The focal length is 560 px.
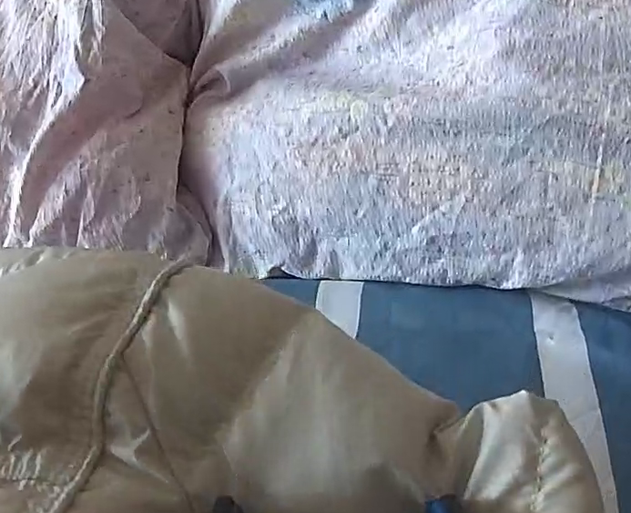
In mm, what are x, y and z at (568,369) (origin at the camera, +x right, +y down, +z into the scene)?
(132, 55, 267)

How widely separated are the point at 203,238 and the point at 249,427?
279 mm

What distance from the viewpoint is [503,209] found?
294 millimetres

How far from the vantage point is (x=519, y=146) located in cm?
28.5

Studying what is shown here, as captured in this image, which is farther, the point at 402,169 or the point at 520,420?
the point at 402,169

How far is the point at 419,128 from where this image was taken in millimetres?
304

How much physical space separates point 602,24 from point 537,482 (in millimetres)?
252

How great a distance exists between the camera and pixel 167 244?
38.5cm

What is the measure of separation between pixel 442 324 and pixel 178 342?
0.675 feet

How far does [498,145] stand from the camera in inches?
11.40

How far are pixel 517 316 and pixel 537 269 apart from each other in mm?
30

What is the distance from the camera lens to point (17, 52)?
0.399 m

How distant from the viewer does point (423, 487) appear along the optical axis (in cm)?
11.1

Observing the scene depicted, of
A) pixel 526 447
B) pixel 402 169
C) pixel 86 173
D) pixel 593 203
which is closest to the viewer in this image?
pixel 526 447

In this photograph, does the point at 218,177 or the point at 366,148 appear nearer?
the point at 366,148

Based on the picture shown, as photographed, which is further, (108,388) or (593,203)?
(593,203)

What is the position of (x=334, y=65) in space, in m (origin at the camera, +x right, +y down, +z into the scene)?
(0.011, -0.127, 0.356)

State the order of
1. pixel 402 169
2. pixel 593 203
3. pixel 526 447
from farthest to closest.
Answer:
1. pixel 402 169
2. pixel 593 203
3. pixel 526 447

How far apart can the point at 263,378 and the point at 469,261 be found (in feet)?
0.707

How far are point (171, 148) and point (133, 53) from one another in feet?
0.270

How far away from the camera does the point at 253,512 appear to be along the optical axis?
4.50 inches

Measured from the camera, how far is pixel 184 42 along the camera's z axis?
418 millimetres

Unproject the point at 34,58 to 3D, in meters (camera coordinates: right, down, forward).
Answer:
(-0.223, -0.171, 0.394)
